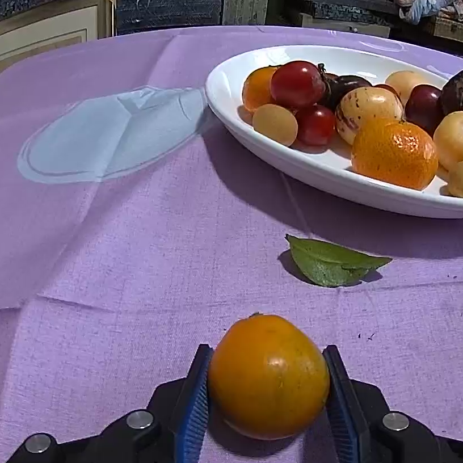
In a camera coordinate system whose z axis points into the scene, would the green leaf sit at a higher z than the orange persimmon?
yes
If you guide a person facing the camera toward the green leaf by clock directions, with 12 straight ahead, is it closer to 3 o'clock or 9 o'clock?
9 o'clock
